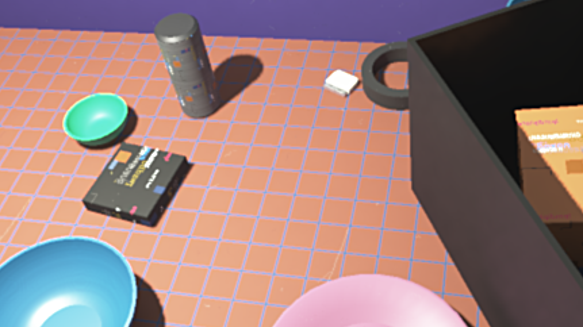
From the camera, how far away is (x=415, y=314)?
2.286 feet

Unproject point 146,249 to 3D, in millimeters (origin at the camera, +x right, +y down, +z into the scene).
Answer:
(-160, 95, 808)

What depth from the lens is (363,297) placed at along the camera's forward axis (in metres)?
0.71

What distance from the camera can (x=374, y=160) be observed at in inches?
33.21

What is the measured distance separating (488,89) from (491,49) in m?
0.06

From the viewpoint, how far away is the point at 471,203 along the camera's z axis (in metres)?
0.62

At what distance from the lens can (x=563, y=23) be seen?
2.244ft

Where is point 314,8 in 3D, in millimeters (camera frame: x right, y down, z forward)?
(42, -278, 1281)

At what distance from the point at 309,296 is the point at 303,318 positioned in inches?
0.86

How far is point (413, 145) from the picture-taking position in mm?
740

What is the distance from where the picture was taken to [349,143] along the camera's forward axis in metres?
0.86

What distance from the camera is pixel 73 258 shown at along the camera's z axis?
774 mm

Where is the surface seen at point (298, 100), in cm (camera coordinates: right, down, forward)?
(0.9, -8.1, 92.5)

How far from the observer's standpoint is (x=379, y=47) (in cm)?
93.3
